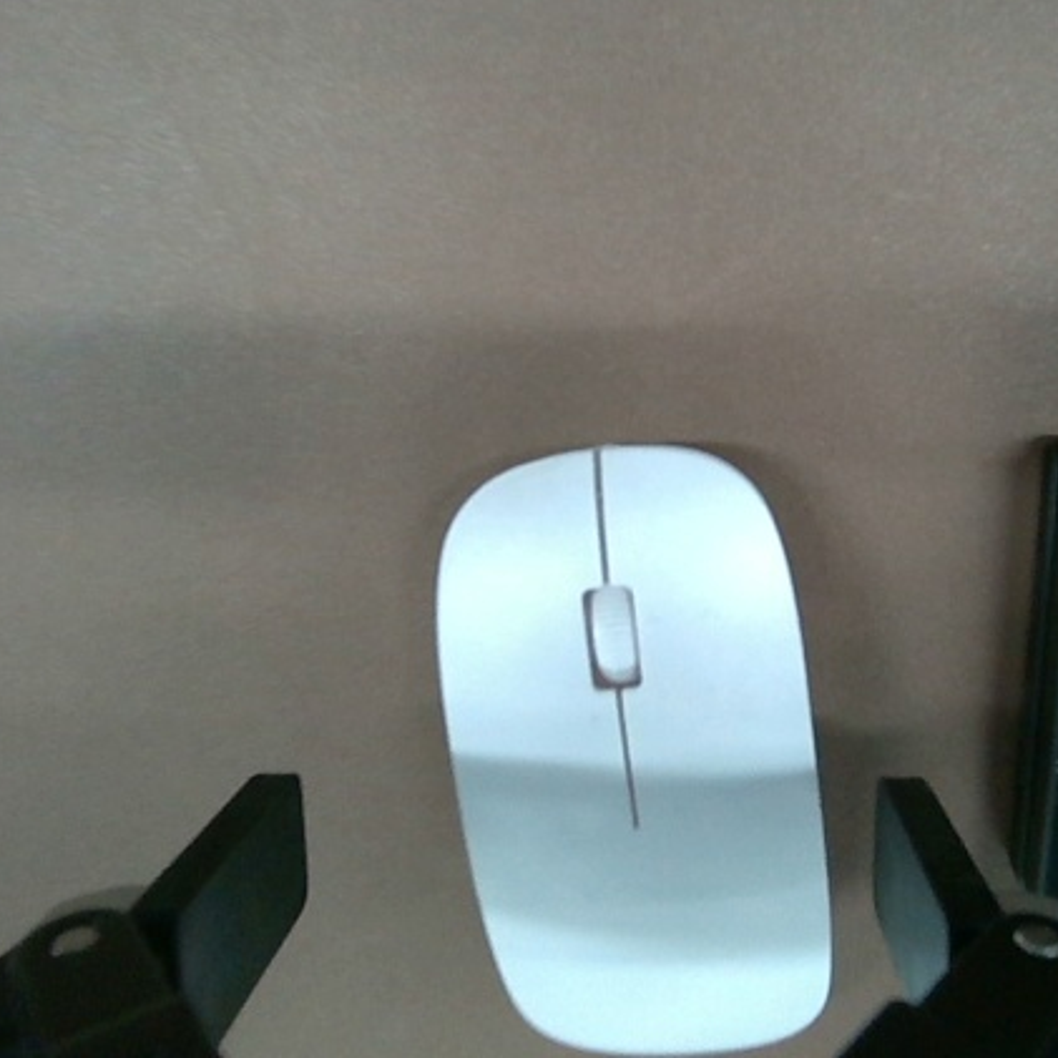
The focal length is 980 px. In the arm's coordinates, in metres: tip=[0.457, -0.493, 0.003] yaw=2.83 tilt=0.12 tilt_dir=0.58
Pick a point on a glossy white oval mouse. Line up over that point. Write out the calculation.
Glossy white oval mouse: pixel (632, 735)
Where the gripper would land: (590, 833)
Offset right in the image ≈ 0.009 m
Offset up in the image ≈ 0.025 m
Image right, in the arm's axes = (cos(yaw), sin(yaw)) = (cos(2.83), sin(2.83)) = (-0.952, 0.307)
Image up, in the arm's axes = (-sin(yaw), cos(yaw)) = (-0.307, -0.952)
Move = offset right × image right + offset up × image up = 0.009 × (-0.952, 0.307) + 0.025 × (-0.307, -0.952) = (-0.016, -0.021) m
Goal = tip + move = (0.457, -0.493) + (-0.016, -0.021) = (0.441, -0.514) m
Distance to move = √((-0.016)² + (-0.021)²) = 0.026 m
Lined up before the move (within 0.02 m)? 0.026 ≥ 0.02, so no
